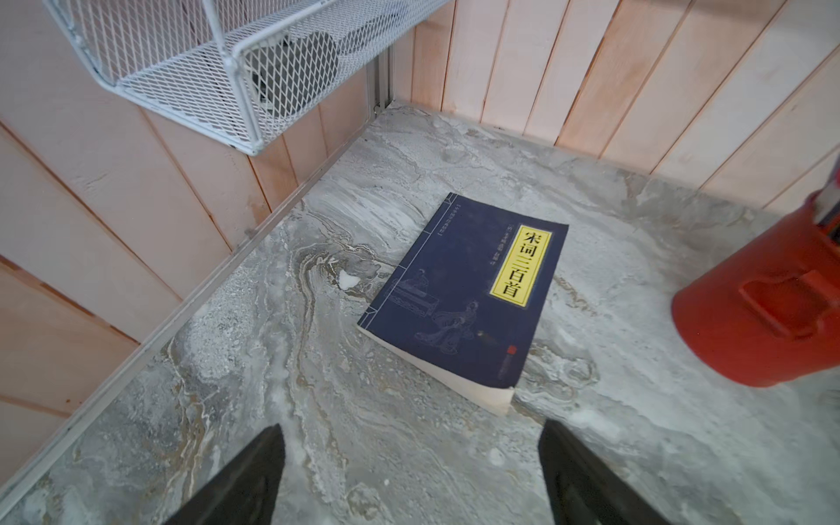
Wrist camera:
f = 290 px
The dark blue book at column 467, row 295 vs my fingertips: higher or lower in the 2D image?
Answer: The dark blue book at column 467, row 295 is higher in the 2D image.
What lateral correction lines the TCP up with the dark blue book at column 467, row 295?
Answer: To line the gripper up with the dark blue book at column 467, row 295, it needs to move 4.7 centimeters to the right.
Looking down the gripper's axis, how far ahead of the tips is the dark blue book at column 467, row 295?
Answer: In the gripper's forward direction, the gap from the tips to the dark blue book at column 467, row 295 measures 15.2 centimeters.
